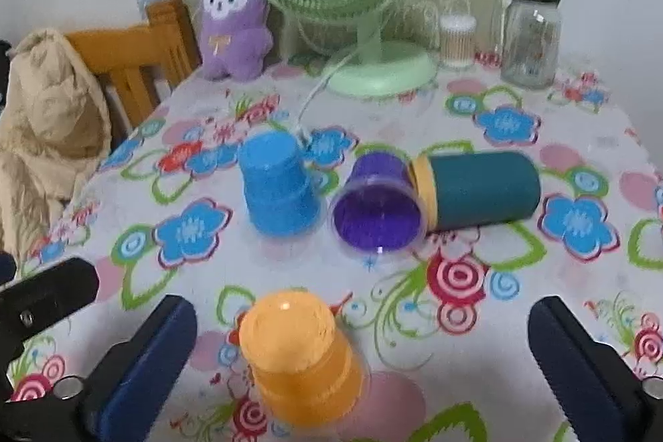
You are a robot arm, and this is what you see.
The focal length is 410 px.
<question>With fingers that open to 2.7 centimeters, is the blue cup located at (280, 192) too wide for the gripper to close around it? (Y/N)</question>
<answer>Y</answer>
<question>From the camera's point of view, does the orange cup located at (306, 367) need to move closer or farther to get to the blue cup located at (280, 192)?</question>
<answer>farther</answer>
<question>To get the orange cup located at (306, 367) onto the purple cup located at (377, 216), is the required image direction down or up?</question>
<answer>up</answer>
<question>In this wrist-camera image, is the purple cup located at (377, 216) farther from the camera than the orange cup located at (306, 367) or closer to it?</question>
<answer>farther</answer>
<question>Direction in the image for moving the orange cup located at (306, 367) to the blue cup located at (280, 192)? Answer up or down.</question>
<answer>up</answer>
